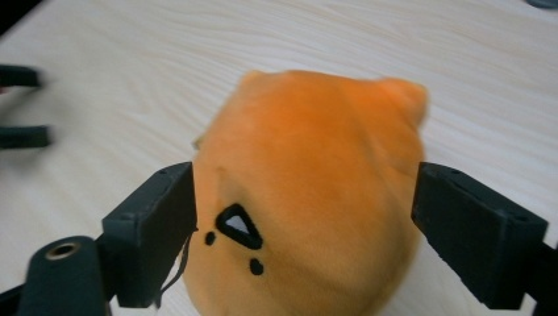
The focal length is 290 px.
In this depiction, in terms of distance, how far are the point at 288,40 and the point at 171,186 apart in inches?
9.42

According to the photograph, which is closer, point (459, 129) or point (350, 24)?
point (459, 129)

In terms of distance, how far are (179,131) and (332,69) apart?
5.85 inches

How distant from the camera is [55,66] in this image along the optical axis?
13.44 inches

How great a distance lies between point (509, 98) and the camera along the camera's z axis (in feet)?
0.690

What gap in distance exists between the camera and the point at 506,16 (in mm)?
241

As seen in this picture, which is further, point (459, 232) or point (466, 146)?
point (466, 146)

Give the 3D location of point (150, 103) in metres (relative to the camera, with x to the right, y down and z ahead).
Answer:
(-0.127, -0.054, 0.283)

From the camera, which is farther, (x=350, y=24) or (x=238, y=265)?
(x=350, y=24)

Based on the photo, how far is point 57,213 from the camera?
0.251m

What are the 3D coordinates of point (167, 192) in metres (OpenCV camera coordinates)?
(-0.029, 0.009, 0.076)

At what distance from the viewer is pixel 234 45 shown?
0.959ft

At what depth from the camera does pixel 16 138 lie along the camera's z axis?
260mm

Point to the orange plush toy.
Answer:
(316, 191)

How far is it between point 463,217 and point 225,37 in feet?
0.938

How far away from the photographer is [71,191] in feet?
0.848

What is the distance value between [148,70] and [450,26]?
0.969ft

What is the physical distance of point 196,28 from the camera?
12.42 inches
